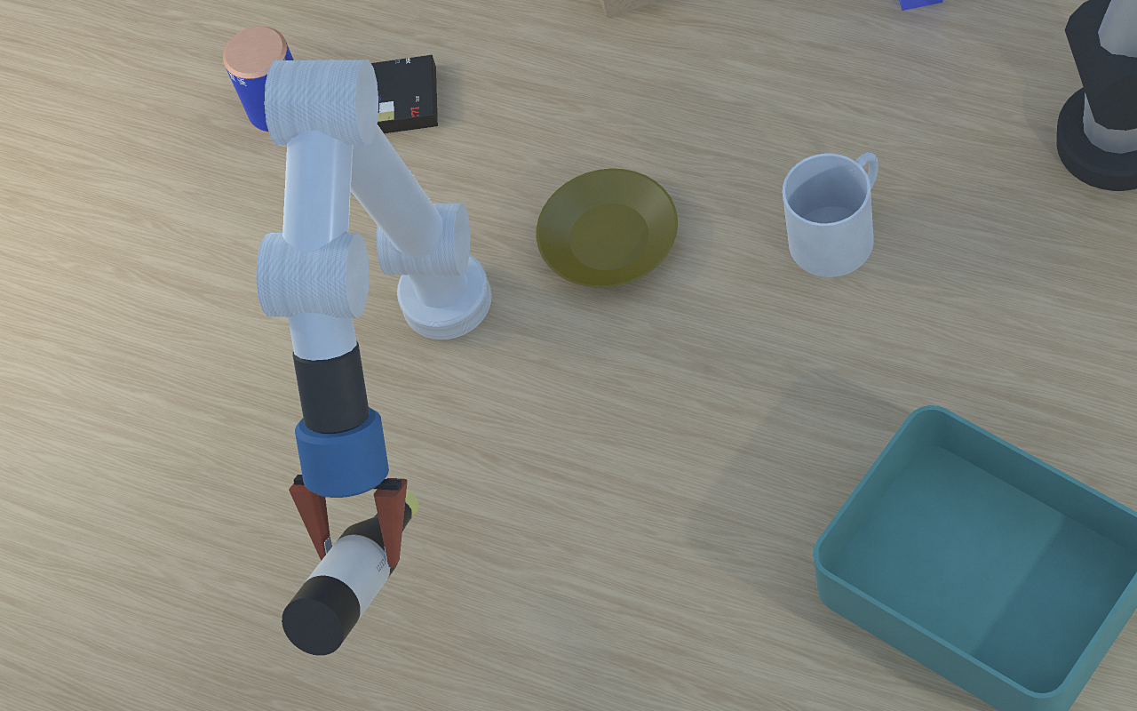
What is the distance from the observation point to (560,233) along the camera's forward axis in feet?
8.045

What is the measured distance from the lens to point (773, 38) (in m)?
2.555

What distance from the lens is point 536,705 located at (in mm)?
2185

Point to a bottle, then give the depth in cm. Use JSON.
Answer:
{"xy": [341, 587], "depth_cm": 202.9}

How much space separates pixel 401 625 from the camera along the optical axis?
7.386 feet

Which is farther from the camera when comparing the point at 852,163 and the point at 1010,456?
the point at 852,163

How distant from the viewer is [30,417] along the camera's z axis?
244.6 cm

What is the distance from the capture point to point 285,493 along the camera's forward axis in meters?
2.349

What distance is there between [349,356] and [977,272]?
2.371ft

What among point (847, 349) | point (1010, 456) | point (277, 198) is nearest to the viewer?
point (1010, 456)

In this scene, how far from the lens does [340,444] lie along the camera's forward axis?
2.020m

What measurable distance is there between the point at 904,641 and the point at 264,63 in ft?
3.166

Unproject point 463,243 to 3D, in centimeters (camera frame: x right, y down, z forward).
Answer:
(-10.9, -11.7, 233.1)

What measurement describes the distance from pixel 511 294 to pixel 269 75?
55.2 centimetres

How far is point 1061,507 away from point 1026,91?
0.516 metres

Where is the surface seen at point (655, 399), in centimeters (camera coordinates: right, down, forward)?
(9.1, 4.6, 233.9)

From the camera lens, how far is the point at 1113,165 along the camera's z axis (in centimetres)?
235.8

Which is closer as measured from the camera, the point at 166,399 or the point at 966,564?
the point at 966,564

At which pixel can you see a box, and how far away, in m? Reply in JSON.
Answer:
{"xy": [407, 93], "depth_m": 2.564}
